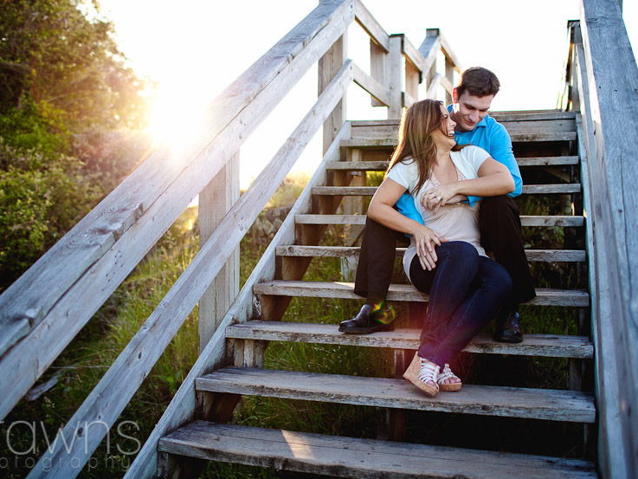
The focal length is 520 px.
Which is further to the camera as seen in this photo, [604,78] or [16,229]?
[16,229]

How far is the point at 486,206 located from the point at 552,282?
1476 millimetres

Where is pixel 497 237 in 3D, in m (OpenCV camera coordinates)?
(0.73, -0.01, 2.12)

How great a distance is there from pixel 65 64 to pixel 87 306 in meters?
10.4

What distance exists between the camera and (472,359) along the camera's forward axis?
249 cm

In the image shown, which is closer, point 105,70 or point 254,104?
point 254,104

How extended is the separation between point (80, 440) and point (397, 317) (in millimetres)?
1916

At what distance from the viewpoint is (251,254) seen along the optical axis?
197 inches

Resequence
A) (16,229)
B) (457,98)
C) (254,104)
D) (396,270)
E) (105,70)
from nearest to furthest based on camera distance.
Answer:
(254,104) → (457,98) → (396,270) → (16,229) → (105,70)

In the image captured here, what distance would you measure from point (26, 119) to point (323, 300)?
8391 millimetres

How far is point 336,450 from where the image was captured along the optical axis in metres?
1.75

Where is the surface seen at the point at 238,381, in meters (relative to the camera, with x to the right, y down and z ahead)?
(-0.32, 0.56, 2.04)

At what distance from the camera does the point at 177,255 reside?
4.89 m

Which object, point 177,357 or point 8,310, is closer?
point 8,310

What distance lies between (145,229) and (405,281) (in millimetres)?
2108

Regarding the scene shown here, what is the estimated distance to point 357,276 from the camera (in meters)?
2.33

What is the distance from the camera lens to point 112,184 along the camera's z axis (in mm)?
7354

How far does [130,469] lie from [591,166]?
213 cm

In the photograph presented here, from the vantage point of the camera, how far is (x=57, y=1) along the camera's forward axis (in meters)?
9.05

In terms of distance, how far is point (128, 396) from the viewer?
1749mm

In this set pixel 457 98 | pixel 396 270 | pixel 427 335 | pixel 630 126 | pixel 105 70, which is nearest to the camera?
pixel 630 126

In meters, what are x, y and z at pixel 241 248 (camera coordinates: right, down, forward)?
(-0.77, 0.09, 5.08)

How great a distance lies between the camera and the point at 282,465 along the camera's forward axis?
1704 mm
